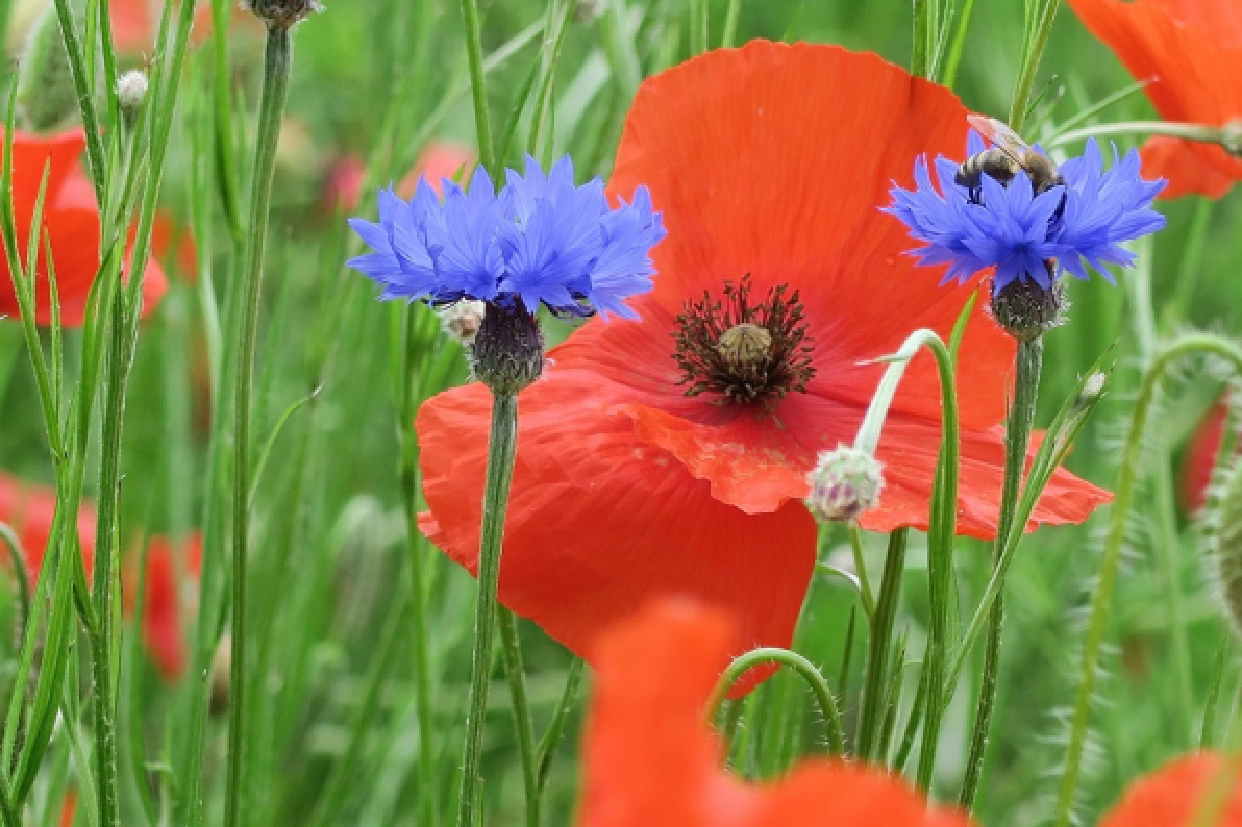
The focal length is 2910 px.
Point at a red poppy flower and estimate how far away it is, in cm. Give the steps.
Position in the image: (755, 442)
Edges: (555, 636), (917, 80)
Span in the image = sqrt((917 - 555)^2 + (636 - 80)^2) = 663 px
True span: about 8.5 cm
Depth = focal length * true span / span in the image = 2910 * 8.5 / 663 = 37.3 cm
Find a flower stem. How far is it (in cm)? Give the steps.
Position in the image: (1003, 538)
Edges: (970, 809), (1032, 342)
Span in the image = sqrt((1032 - 970)^2 + (809 - 342)^2) = 471 px
True span: about 5.2 cm
Depth = focal length * true span / span in the image = 2910 * 5.2 / 471 = 32.1 cm
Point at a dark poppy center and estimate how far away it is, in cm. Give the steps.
Position in the image: (744, 346)
Edges: (676, 342), (809, 348)
Span in the image = sqrt((809 - 676)^2 + (348 - 342)^2) = 133 px
True span: about 1.7 cm
Depth = focal length * true span / span in the image = 2910 * 1.7 / 133 = 37.2 cm
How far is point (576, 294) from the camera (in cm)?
32.1
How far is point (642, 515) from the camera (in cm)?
35.4
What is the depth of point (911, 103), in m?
0.370
